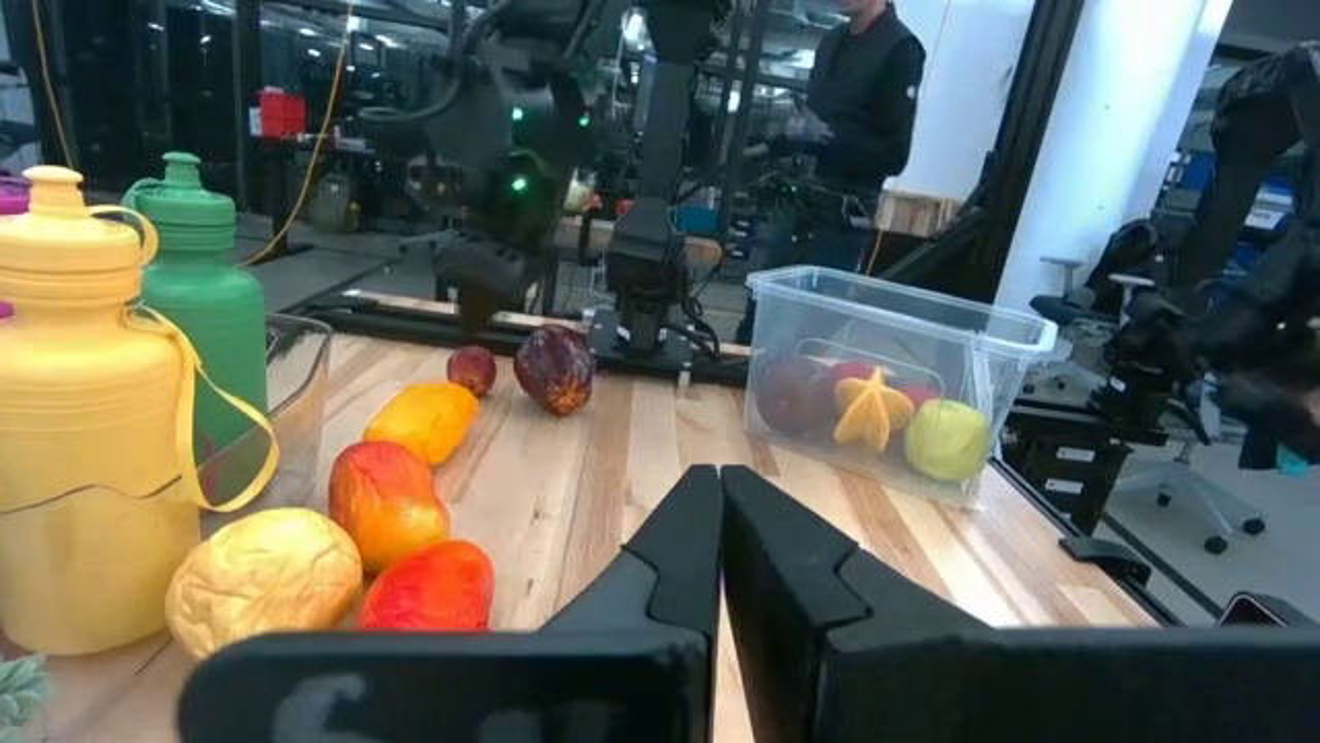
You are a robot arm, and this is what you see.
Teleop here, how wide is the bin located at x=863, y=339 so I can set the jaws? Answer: Roughly 21.7 cm.
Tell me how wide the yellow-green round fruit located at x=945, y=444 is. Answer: Roughly 6.4 cm.
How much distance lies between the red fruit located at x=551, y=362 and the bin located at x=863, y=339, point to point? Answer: Roughly 27.5 cm.
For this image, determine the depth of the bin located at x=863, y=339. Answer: Roughly 55.8 cm.
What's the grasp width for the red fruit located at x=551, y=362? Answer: Roughly 8.4 cm.
